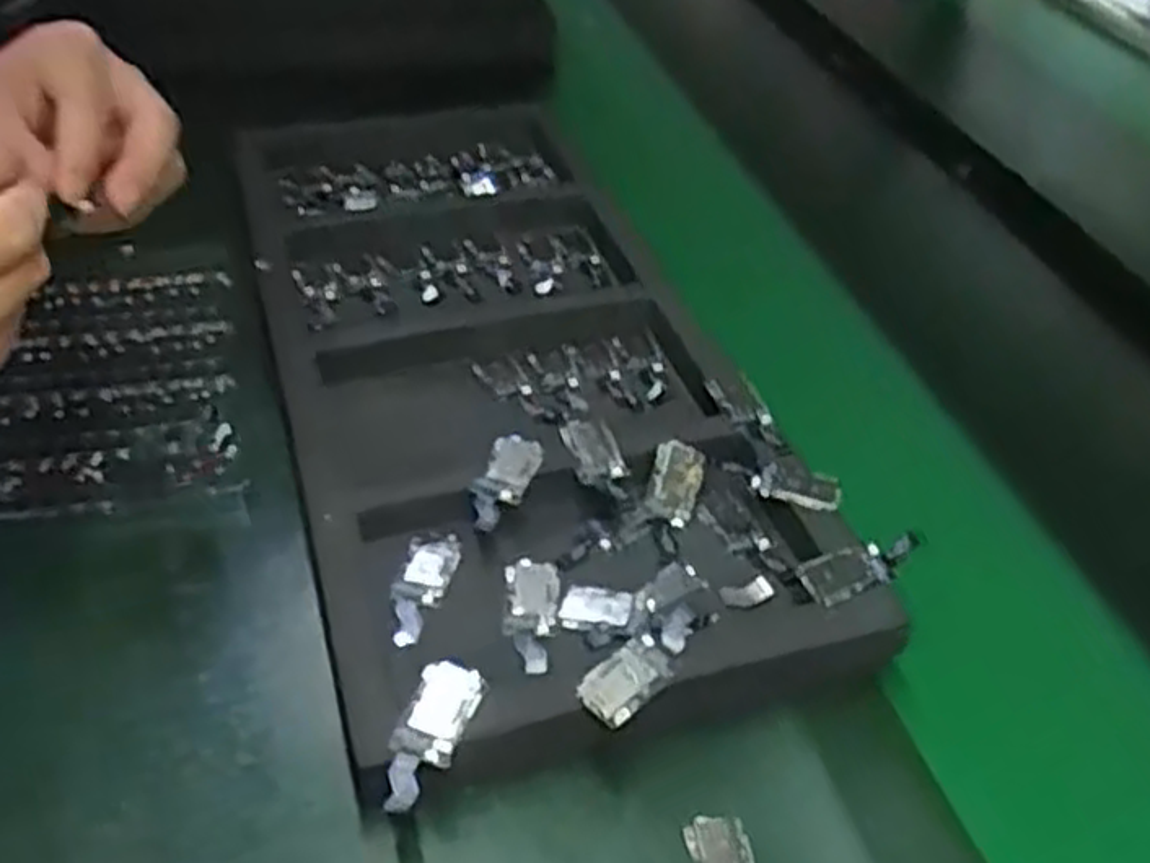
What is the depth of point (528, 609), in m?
0.453
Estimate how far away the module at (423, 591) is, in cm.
46.9
